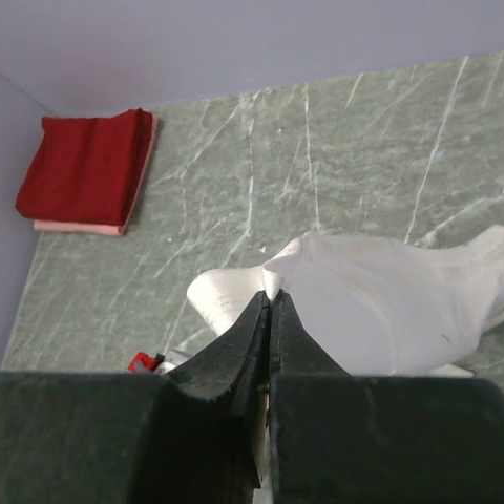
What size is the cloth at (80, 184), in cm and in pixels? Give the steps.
Physical span ~ 22.2 cm
Opposite edges: (66, 230), (103, 118)
Span in pixels = sqrt((103 - 66)**2 + (230 - 118)**2) = 118 px
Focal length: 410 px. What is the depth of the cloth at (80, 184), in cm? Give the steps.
Depth = focal length * physical span / span in pixels = 410 * 22.2 / 118 = 77.1 cm
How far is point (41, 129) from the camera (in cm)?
86.7
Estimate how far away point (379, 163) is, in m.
0.578
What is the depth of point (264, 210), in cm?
62.9
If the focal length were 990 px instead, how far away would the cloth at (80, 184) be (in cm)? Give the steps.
Depth = focal length * physical span / span in pixels = 990 * 22.2 / 118 = 186.3 cm
